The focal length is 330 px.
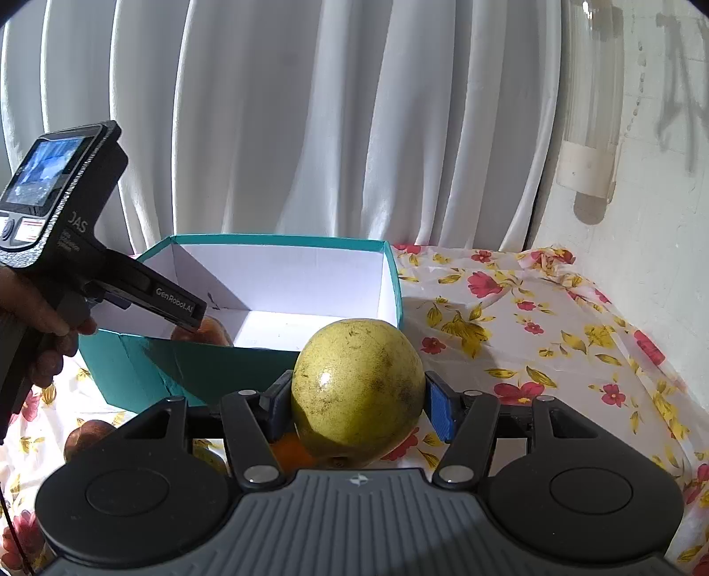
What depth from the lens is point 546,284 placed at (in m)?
0.542

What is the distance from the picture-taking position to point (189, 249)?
385 millimetres

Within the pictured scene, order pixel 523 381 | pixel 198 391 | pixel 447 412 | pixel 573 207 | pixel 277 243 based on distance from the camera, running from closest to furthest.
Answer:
pixel 447 412
pixel 198 391
pixel 523 381
pixel 277 243
pixel 573 207

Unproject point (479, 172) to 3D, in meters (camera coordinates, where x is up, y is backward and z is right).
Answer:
(0.238, -0.563, 0.228)

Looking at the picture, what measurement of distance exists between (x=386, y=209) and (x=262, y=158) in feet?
0.780

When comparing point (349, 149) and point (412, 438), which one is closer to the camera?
point (412, 438)

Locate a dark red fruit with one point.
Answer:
[87,437]

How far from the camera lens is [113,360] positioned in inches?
8.43

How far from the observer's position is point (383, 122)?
19.60 inches

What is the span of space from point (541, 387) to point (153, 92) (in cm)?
70.7

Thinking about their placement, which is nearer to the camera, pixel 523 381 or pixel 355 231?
pixel 523 381

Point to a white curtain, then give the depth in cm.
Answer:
[355, 133], 51.4 cm

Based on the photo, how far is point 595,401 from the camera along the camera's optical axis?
298 mm

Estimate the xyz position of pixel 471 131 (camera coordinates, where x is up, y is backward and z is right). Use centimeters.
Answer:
(29.8, -51.2, 20.1)

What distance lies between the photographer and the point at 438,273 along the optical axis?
0.555m

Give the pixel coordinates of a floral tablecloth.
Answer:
(532, 337)

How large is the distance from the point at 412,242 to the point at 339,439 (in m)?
0.568

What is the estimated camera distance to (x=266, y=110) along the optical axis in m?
0.465

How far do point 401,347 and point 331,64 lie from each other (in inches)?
20.10

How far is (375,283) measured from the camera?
1.311 ft

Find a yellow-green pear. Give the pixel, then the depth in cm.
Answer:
(357, 390), 10.3 cm
